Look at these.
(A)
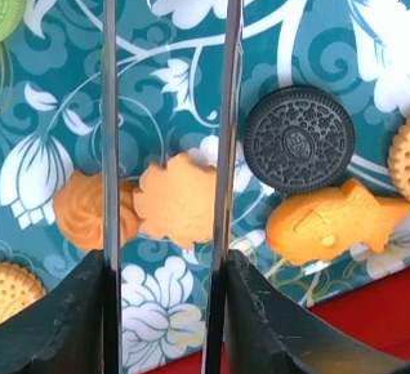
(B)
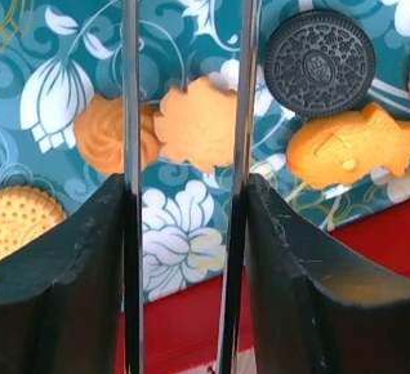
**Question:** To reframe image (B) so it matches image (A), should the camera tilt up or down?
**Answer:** up

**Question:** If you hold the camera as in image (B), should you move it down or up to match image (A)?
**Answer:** up

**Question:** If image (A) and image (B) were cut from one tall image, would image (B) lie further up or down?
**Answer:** down

